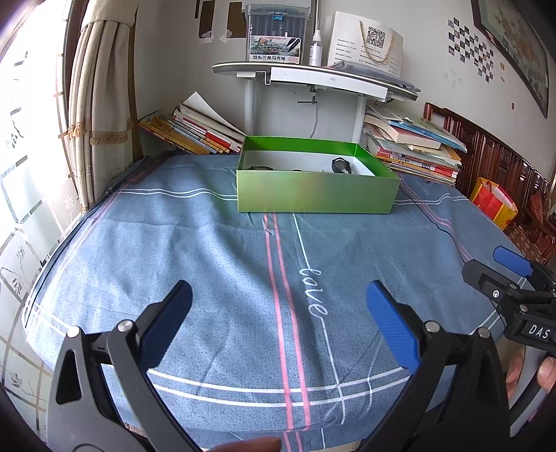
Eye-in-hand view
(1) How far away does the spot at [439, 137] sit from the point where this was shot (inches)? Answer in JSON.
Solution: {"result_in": 16.9}
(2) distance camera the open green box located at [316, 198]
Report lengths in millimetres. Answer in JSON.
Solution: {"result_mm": 330}
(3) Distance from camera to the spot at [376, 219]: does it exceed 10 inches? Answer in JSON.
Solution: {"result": true}
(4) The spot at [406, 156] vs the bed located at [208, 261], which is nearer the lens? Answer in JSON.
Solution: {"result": "bed located at [208, 261]"}
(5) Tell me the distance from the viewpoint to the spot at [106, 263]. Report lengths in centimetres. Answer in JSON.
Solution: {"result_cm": 22.2}
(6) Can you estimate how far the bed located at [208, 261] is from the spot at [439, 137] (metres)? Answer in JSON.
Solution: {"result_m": 0.622}
